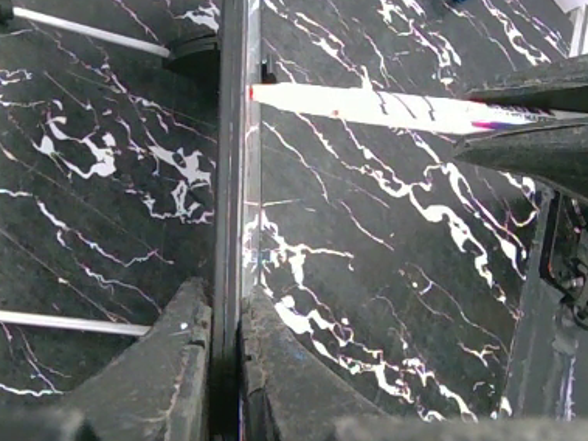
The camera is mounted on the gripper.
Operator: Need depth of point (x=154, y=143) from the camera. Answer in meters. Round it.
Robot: 0.35 m
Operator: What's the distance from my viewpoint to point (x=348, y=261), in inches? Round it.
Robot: 17 in
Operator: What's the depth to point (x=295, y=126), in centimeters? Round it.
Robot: 43 cm
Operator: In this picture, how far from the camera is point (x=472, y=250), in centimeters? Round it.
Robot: 51 cm
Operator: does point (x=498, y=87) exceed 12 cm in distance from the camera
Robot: Yes
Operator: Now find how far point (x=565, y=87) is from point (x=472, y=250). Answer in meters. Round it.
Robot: 0.32 m
